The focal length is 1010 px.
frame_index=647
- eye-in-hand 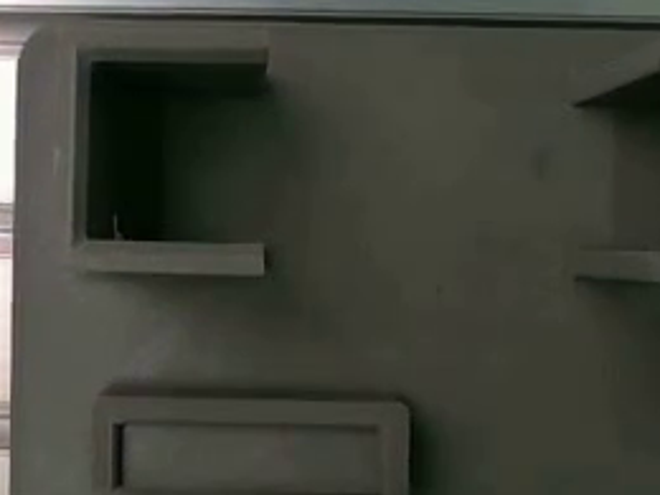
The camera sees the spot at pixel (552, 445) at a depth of 20.1 cm.
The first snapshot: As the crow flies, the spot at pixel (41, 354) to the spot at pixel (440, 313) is 7.8 cm.
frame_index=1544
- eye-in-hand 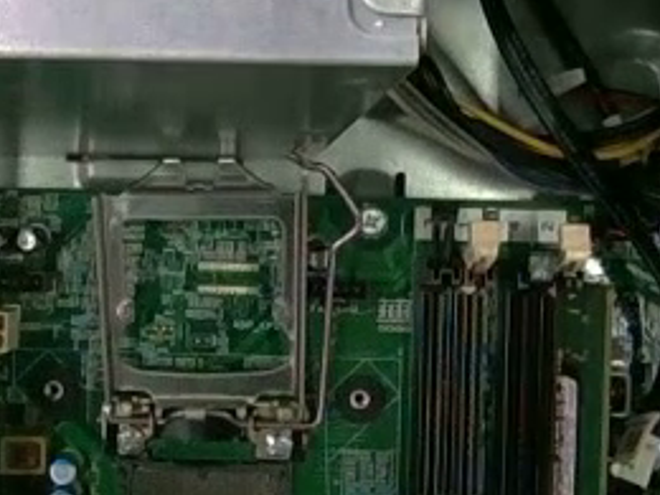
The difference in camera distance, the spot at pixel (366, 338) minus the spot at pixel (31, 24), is 14.6 cm.
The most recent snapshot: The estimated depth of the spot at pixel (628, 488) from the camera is 23.8 cm.
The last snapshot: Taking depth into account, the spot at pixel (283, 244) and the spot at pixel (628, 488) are 9.7 cm apart.
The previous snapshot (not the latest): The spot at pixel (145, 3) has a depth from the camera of 19.9 cm.
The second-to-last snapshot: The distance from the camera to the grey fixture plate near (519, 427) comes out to 20.0 cm.
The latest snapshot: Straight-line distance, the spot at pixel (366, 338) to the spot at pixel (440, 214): 3.5 cm.
